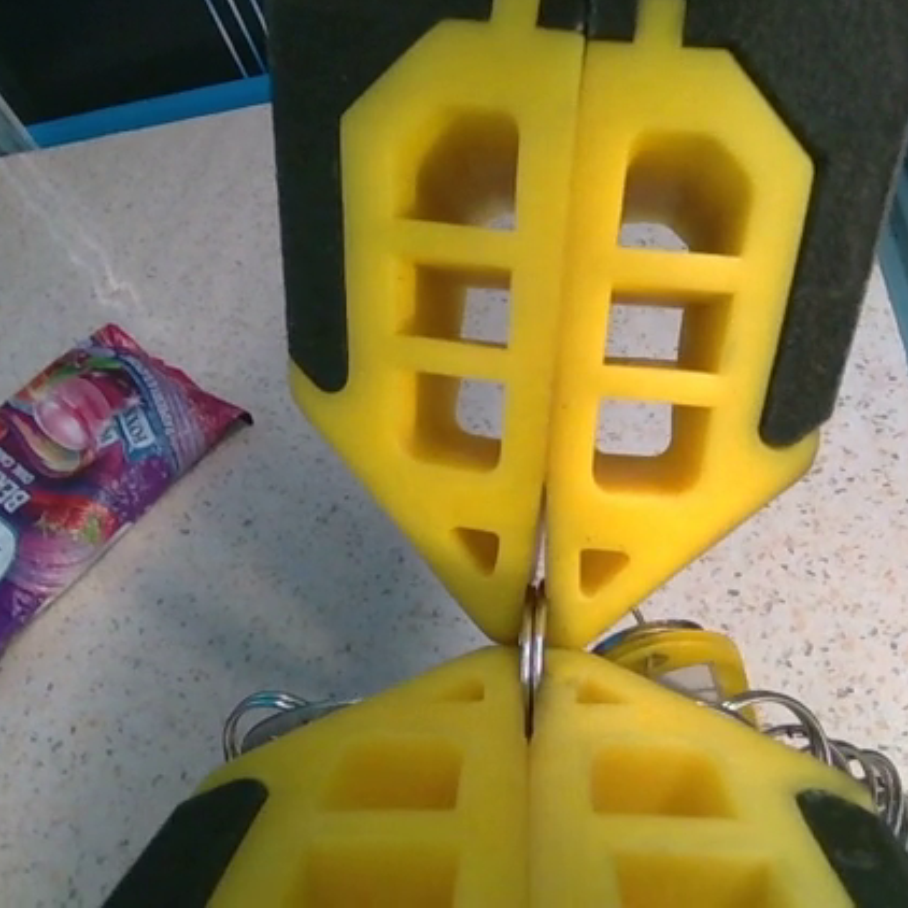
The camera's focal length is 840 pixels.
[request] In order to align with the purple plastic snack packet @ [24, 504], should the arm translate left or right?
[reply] left
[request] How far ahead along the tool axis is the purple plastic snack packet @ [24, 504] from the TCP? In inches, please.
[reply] 9.5
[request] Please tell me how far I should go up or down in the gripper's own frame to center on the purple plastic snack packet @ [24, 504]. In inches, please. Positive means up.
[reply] -5.7
